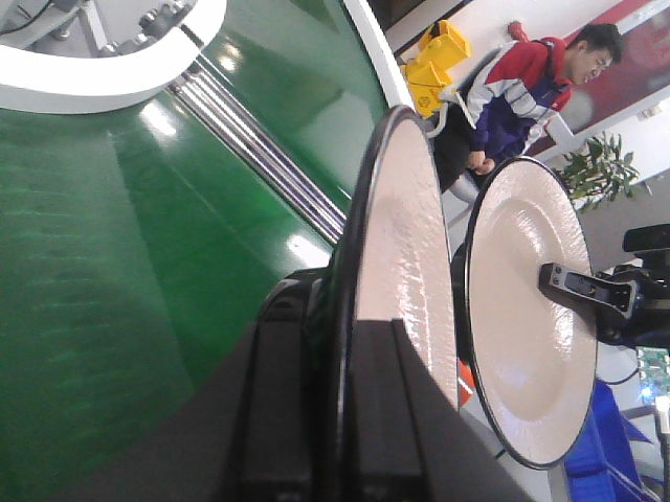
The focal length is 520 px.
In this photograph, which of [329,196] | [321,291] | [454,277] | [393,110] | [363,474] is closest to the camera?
[363,474]

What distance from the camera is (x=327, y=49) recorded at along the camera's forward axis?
1.032 m

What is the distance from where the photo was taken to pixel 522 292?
41.7 centimetres

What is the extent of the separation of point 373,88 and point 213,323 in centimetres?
76.7

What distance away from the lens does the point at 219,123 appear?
0.663m

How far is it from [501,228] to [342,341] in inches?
13.11

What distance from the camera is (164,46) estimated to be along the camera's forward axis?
0.575 m

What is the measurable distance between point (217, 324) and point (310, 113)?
1.525ft

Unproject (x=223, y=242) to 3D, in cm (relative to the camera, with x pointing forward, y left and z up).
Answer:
(57.1, 11.4, -1.7)

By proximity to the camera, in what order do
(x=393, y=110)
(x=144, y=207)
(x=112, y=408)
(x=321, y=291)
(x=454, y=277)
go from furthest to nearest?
(x=144, y=207) → (x=112, y=408) → (x=454, y=277) → (x=393, y=110) → (x=321, y=291)

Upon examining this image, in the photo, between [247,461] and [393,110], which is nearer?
[247,461]

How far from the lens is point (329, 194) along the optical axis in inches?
31.61

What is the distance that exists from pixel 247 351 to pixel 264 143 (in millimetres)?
644

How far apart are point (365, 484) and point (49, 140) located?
0.473m

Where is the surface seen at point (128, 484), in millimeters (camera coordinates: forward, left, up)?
(62, 24, -31)

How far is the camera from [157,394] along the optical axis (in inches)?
17.09

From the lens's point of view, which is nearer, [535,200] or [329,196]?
[535,200]

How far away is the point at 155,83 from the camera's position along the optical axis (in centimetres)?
53.9

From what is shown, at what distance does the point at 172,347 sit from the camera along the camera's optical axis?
0.463 m

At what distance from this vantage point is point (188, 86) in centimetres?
65.0

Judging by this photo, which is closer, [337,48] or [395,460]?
[395,460]

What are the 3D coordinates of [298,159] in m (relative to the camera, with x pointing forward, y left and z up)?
(0.777, 0.041, 0.102)

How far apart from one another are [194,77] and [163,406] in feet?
1.360
